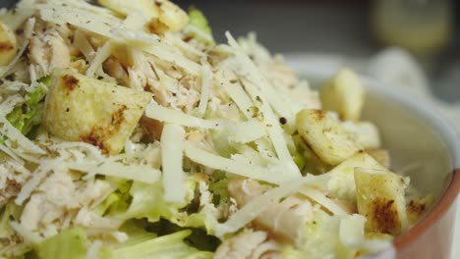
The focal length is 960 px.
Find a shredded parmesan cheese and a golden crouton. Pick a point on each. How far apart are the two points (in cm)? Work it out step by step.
Shredded parmesan cheese: at (260, 205), depth ≈ 22.9 cm
Golden crouton: at (92, 110), depth ≈ 24.1 cm
Offset across the image ≈ 4.8 cm
Depth offset = 24.1 - 22.9 = 1.2 cm
Straight-line distance = √(offset across the image² + depth offset²) = √(4.8² + 1.2²) = 4.9 cm
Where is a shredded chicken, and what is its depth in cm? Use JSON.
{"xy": [64, 204], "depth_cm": 22.7}
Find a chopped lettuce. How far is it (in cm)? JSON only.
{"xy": [155, 202], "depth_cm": 23.1}
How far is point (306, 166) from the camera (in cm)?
26.9
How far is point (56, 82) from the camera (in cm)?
24.3
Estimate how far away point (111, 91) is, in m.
0.241
